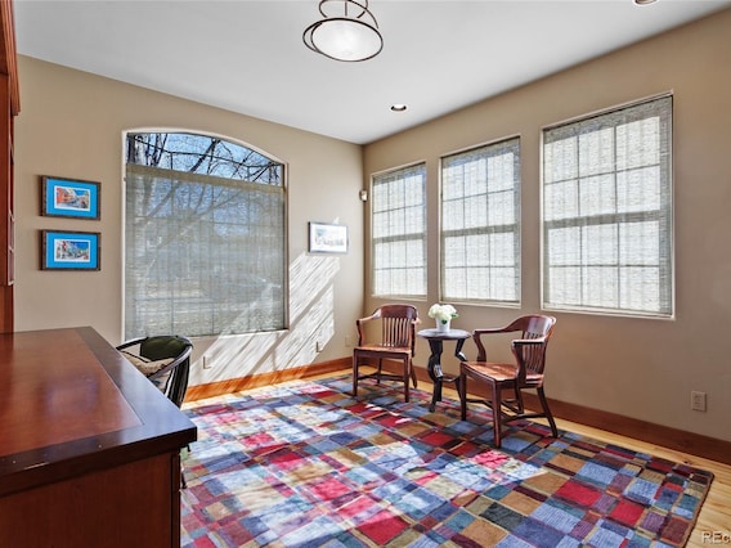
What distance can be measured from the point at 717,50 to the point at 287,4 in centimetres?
275

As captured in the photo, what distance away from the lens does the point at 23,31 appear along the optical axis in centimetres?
288

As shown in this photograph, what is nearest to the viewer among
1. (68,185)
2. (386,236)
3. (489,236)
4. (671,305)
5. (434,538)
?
(434,538)

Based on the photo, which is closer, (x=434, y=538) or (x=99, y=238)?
(x=434, y=538)

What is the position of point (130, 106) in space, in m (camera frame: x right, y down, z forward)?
(-2.05, -1.47, 3.68)

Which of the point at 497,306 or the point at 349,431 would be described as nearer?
the point at 349,431

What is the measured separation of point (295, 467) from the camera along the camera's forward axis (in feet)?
8.54

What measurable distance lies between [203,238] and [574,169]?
11.3 ft

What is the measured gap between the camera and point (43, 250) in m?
3.26

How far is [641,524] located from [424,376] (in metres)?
2.74

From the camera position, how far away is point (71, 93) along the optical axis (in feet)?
11.1

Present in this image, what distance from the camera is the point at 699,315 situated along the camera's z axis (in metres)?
2.71

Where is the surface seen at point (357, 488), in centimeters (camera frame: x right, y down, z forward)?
(-5, 121, 234)

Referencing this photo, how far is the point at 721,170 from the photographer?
2.61m

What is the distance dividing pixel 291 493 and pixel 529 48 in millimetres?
3383

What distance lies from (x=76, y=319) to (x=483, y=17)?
3.79 meters

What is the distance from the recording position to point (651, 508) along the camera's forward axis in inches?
82.0

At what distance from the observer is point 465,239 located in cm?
426

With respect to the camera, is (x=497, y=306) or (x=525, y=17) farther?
(x=497, y=306)

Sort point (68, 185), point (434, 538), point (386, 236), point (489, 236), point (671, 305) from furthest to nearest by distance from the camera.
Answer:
point (386, 236) → point (489, 236) → point (68, 185) → point (671, 305) → point (434, 538)

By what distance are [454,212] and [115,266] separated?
10.6 feet

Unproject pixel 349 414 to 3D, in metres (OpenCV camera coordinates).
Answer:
(-0.13, 1.19, 3.52)

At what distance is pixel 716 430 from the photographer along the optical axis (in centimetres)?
262
